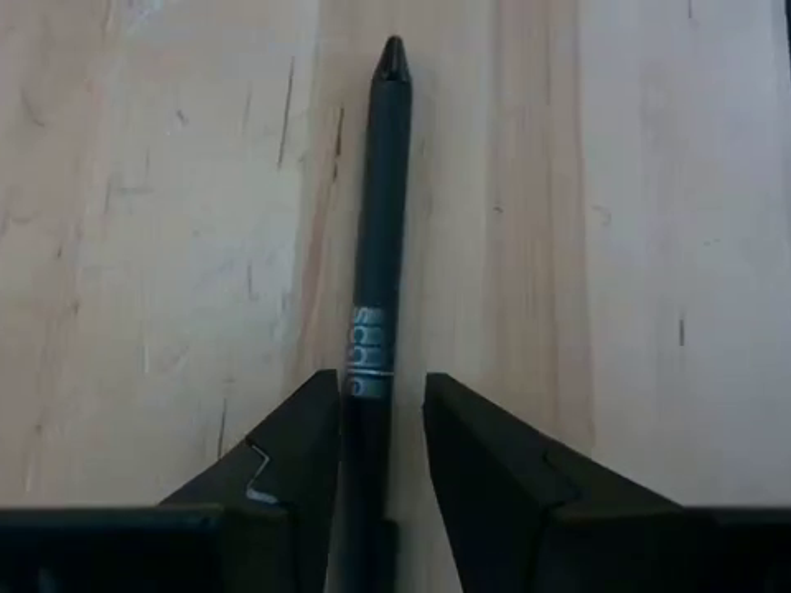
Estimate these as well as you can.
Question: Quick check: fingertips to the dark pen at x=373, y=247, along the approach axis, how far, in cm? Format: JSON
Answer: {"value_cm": 1.0}

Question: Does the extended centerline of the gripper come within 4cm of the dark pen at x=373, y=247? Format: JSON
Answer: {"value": true}

